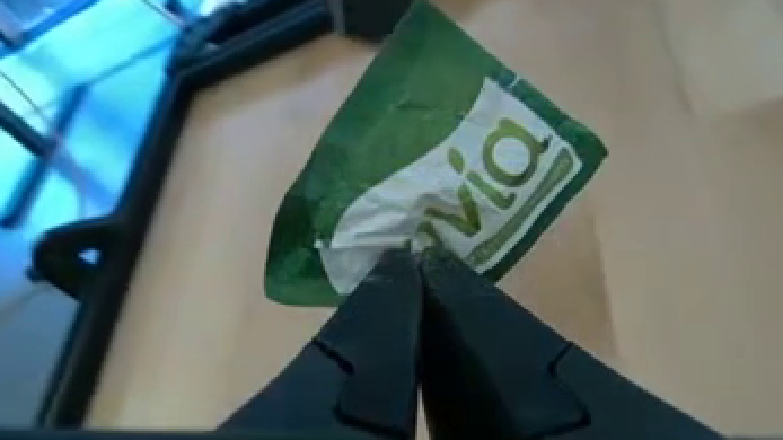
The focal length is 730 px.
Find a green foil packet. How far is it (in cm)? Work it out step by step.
Position in the image: (456, 174)
Opposite edges: (338, 303), (515, 75)
Size in the image = sqrt((515 - 338)^2 + (303 - 75)^2) = 289 px
True size: about 4.5 cm
Depth = focal length * true size / size in the image = 730 * 4.5 / 289 = 11.4 cm
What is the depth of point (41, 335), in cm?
206.6
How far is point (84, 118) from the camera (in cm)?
291.0
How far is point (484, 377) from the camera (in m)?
0.070
